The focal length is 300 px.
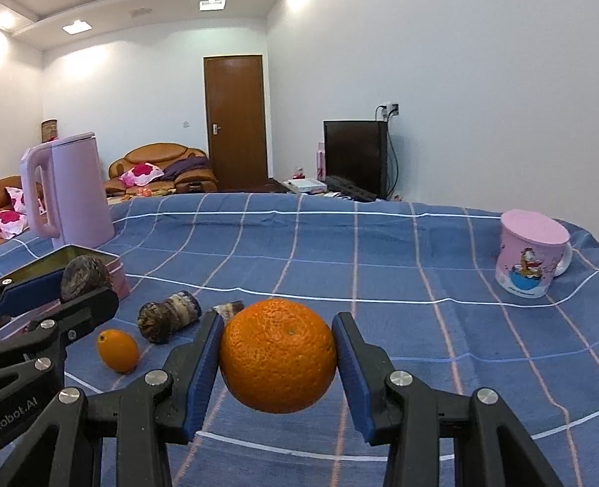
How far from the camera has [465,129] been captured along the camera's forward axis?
3.679 feet

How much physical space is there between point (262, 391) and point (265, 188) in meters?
4.422

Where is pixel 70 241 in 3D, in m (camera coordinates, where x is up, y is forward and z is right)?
(0.003, 0.437, -0.417)

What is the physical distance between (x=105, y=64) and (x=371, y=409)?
4933 mm

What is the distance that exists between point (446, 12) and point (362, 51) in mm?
833

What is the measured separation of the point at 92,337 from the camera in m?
0.243

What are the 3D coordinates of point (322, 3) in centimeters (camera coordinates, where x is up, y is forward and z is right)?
(209.8, 203.3, 25.2)

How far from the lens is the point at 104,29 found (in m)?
2.872

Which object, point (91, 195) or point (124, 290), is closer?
point (124, 290)

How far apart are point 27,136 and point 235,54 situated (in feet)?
10.665

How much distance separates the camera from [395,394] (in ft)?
0.231

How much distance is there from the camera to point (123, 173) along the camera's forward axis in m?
3.316

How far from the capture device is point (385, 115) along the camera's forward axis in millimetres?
1652

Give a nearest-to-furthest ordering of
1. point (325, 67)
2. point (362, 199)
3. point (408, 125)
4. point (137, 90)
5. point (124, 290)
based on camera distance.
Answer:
point (124, 290), point (408, 125), point (362, 199), point (325, 67), point (137, 90)

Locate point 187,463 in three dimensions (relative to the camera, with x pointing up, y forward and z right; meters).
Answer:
(-0.136, 0.141, -0.066)

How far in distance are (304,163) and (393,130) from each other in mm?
1658

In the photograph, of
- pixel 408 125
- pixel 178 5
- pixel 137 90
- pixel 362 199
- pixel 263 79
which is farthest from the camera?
pixel 263 79

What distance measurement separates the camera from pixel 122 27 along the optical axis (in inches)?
118.59

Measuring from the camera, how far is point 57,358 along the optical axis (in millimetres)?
83

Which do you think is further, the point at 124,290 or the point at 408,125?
the point at 408,125

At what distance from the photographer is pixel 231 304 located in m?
0.261

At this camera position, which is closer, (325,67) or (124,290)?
(124,290)

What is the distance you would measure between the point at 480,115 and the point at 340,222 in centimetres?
103.0
